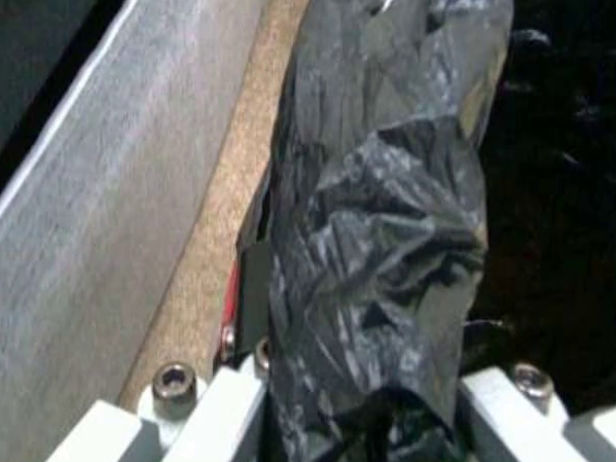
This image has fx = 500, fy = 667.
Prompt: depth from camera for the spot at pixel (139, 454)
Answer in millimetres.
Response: roughly 78 mm

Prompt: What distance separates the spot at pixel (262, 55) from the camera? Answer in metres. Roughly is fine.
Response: roughly 0.63 m

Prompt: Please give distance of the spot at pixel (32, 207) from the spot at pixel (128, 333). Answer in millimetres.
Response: roughly 141 mm

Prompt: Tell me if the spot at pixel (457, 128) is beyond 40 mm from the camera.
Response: yes

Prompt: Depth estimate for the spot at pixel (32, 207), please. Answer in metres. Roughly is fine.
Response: roughly 0.26 m

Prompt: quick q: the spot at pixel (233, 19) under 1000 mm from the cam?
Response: yes

